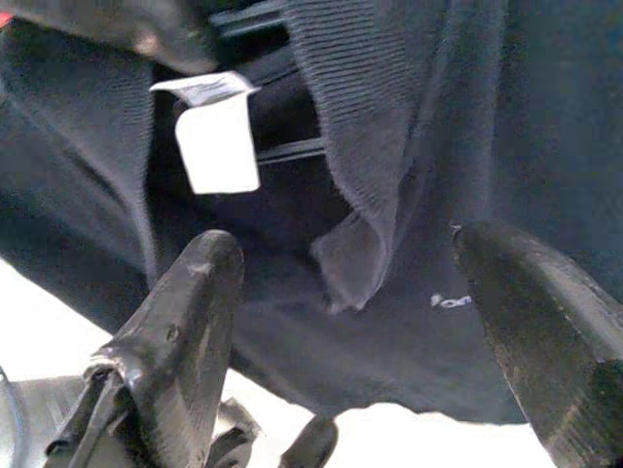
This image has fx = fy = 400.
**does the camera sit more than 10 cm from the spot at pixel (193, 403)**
No

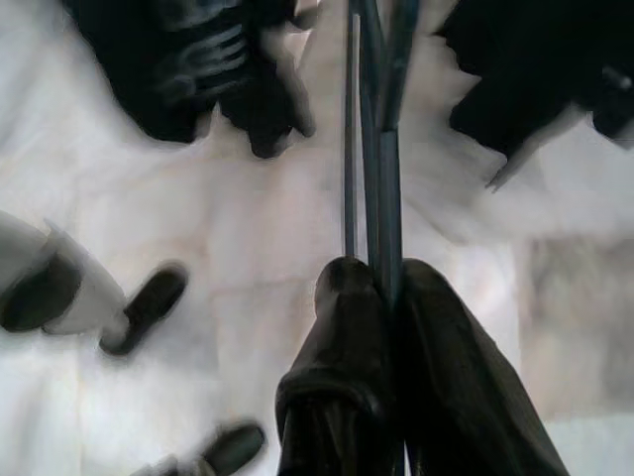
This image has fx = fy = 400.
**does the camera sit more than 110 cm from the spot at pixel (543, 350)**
No

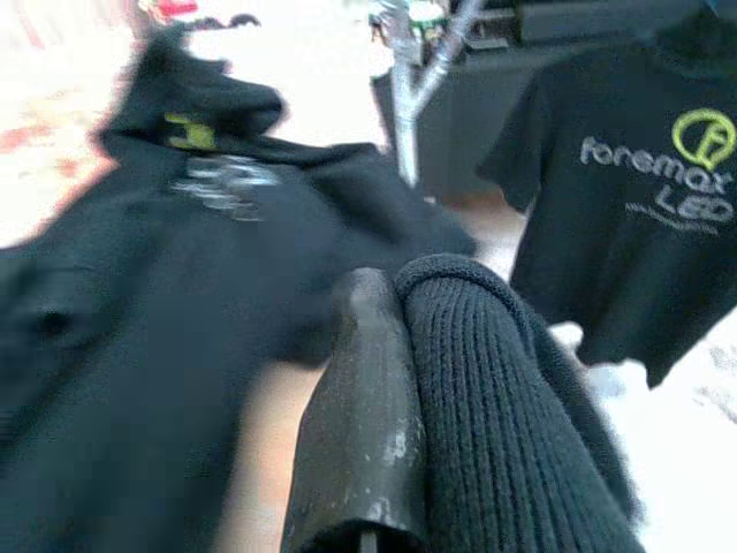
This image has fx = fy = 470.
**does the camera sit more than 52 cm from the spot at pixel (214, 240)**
No

